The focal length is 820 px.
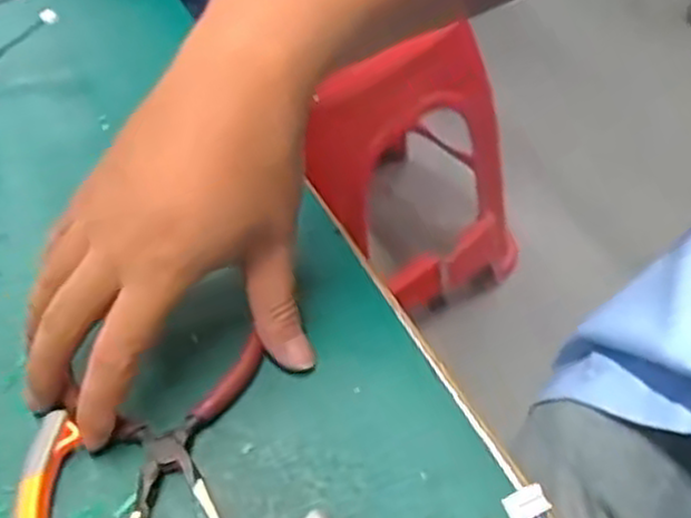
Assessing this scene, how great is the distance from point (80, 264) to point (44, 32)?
25.6cm

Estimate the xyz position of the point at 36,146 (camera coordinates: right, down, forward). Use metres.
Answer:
(-0.194, -0.069, 0.522)

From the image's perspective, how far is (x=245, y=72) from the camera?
0.324m

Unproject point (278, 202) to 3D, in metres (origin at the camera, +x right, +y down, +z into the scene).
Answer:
(-0.028, -0.023, 0.347)

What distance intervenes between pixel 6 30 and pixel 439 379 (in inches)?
14.18

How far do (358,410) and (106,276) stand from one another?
4.90 inches

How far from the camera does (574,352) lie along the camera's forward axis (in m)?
0.520

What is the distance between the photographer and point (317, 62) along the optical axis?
341 mm

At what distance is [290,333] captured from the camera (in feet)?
1.226

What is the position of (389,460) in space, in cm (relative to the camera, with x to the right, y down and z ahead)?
(1.9, 8.8, 34.6)

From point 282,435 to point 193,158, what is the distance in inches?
4.99

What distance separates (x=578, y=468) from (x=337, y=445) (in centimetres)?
15.1

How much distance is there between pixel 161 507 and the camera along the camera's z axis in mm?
341

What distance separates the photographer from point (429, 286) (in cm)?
115.2

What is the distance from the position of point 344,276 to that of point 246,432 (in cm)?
10.2

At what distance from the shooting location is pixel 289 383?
0.378m

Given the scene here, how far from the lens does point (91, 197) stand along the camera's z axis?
35.9 centimetres

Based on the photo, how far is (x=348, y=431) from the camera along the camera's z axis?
1.175ft
